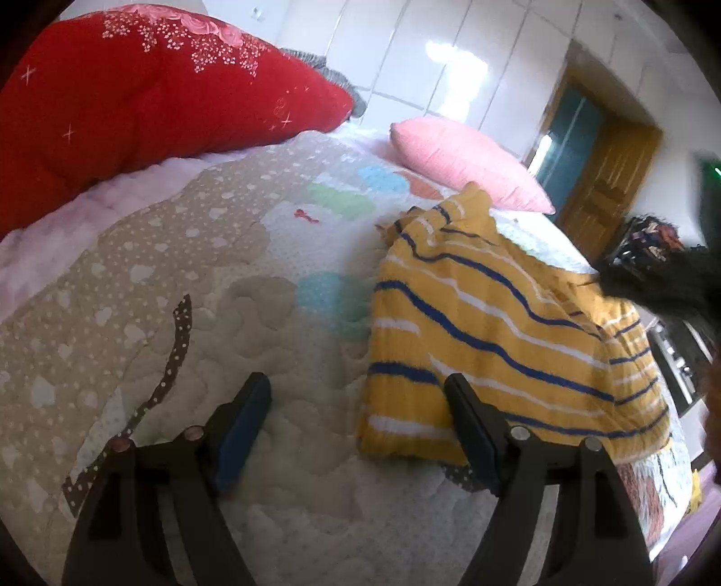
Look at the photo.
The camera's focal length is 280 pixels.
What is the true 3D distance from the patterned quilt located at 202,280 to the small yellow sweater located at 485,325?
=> 16.4 cm.
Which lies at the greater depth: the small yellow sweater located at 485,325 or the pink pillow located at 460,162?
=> The pink pillow.
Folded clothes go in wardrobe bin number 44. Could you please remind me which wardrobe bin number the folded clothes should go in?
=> Bin number 44.
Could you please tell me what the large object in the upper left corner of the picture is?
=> It is a large red pillow with a floral decoration.
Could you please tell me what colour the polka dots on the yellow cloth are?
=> It has blue and white stripes, not polka dots.
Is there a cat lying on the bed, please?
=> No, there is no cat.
